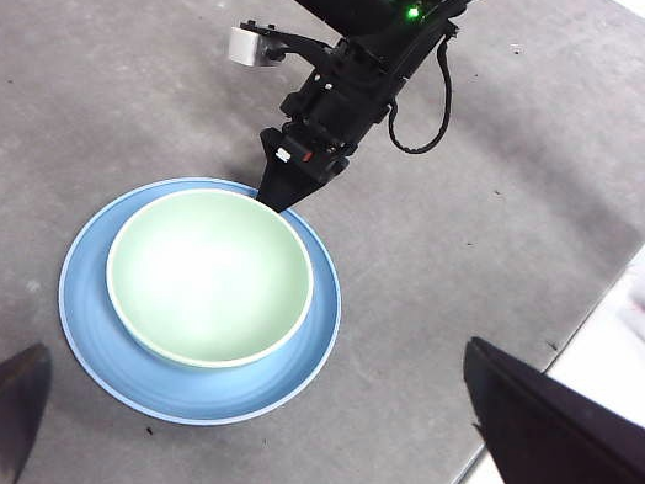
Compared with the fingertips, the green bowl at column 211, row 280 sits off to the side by 4 cm left.
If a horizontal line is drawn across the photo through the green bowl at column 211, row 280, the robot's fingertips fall below it.
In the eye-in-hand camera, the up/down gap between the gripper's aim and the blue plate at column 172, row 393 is 16 cm down.
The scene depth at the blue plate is 36 cm.
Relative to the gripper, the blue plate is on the left.
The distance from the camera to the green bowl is 42 cm.
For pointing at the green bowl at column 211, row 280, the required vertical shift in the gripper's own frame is down.
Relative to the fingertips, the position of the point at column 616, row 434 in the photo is lower.
